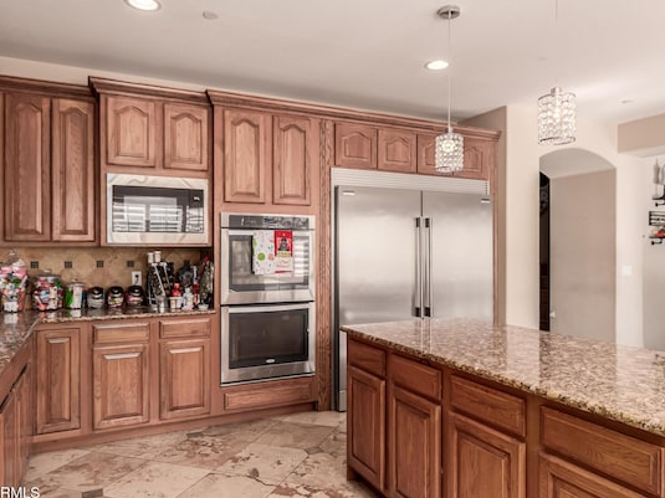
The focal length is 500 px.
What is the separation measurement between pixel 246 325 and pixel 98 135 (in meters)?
1.69

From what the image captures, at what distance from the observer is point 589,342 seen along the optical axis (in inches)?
90.5

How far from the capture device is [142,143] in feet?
11.7

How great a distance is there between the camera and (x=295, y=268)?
12.8 ft

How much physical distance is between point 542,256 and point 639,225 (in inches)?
49.1

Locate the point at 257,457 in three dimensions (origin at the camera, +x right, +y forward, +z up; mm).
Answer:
(-469, 3175, -1319)

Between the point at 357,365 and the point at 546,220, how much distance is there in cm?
480

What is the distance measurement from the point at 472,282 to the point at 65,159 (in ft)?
11.1

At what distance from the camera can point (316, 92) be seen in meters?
4.38

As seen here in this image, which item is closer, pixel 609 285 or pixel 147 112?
pixel 147 112

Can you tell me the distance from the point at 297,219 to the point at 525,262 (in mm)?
2356

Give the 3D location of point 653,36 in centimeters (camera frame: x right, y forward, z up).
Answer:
(206, 316, 136)

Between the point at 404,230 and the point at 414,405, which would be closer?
the point at 414,405

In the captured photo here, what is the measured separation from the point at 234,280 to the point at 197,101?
1.33m

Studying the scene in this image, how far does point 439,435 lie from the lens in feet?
6.77

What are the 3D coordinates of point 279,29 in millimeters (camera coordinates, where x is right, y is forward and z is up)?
(-328, 3112, 1357)

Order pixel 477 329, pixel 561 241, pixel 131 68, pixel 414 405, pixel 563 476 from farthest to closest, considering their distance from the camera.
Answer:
pixel 561 241 → pixel 131 68 → pixel 477 329 → pixel 414 405 → pixel 563 476

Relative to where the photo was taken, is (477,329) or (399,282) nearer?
(477,329)

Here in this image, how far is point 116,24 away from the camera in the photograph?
10.0 feet

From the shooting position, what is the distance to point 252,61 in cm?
366

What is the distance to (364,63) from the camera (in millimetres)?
3687

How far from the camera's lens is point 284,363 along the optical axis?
12.7 feet

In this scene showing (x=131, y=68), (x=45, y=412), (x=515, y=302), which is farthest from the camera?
(x=515, y=302)
